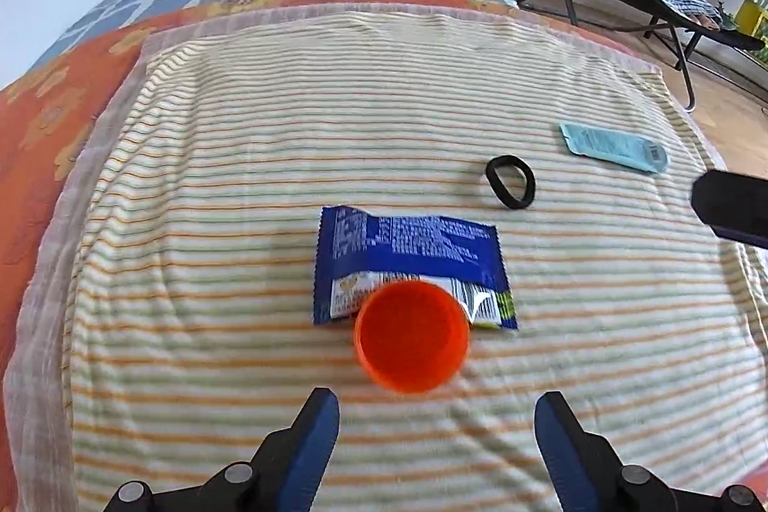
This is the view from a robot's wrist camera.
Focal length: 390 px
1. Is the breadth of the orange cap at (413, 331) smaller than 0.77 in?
No.
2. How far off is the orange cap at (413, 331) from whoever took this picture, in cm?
15.5 cm.
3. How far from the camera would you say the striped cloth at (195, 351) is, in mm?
159 mm.
